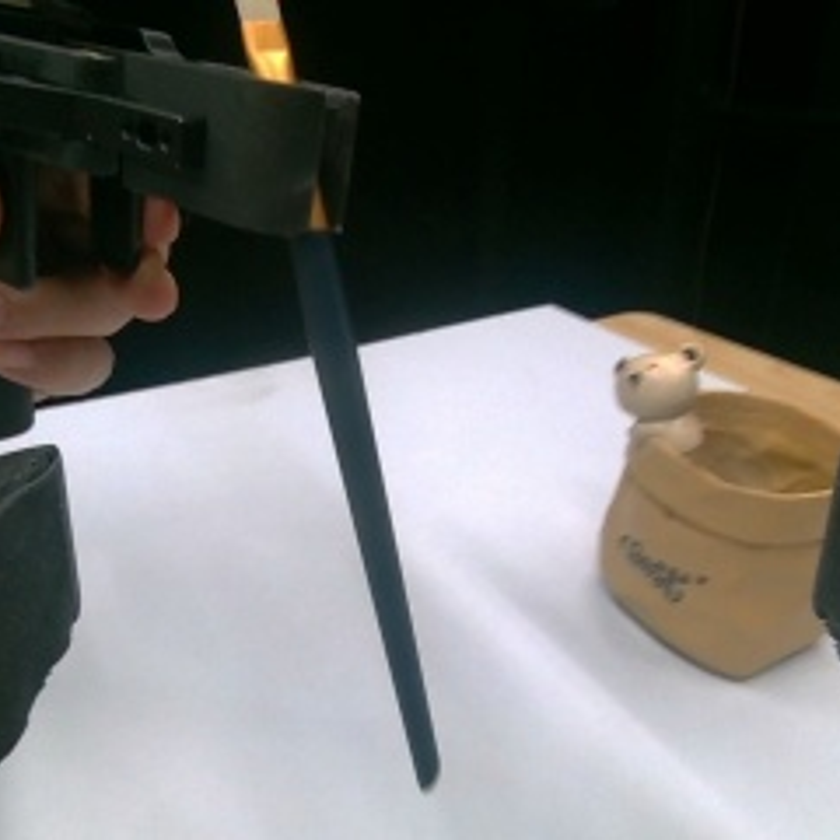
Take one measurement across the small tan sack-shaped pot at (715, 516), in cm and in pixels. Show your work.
Physical size: about 10.1 cm
Edge pixels: (700, 661), (739, 395)
Size in the image = sqrt((739 - 700)^2 + (661 - 395)^2) = 269 px
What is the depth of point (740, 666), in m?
0.258
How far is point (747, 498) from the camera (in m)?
0.232
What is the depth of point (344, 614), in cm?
30.2
